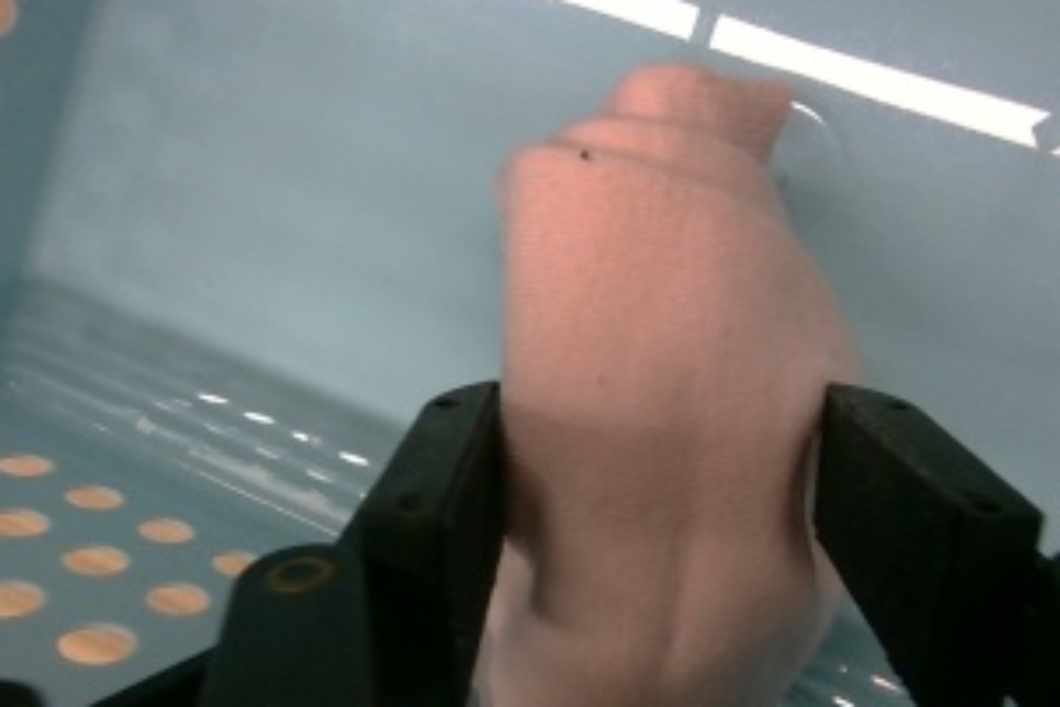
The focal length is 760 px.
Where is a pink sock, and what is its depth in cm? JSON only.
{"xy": [652, 379], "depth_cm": 7.8}
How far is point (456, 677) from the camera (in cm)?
6.9
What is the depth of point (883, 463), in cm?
7.7
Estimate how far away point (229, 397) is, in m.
0.154
